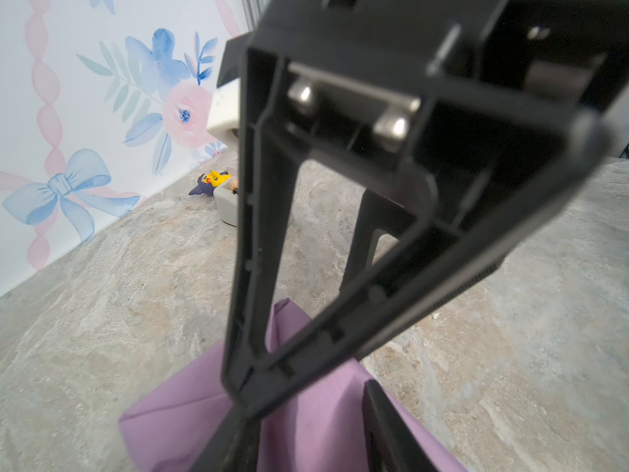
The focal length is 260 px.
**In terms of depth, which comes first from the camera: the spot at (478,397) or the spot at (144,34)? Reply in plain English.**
Going with the spot at (478,397).

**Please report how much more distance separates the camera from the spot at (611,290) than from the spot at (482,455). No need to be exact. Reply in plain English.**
Estimated 7 centimeters.

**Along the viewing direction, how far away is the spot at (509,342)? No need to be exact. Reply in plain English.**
That's 24 centimeters.

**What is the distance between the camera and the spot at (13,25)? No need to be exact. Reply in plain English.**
Its depth is about 36 centimeters.

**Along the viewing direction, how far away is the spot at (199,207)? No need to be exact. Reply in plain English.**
47 centimeters.

